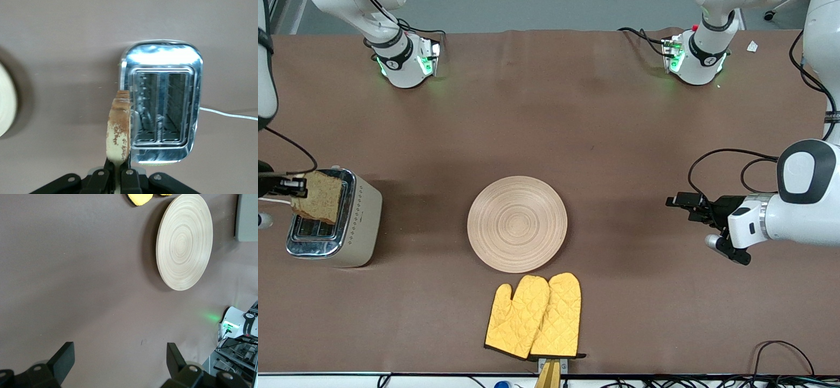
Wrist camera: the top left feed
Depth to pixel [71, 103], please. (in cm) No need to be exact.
About 50 centimeters

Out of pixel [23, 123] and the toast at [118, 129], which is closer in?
The toast at [118, 129]

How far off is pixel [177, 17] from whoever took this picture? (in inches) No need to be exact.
About 17 inches

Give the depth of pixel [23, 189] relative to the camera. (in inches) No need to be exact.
About 23 inches

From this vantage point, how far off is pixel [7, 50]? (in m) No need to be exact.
About 0.45 meters

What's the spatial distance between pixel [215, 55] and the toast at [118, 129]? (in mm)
About 444 millimeters

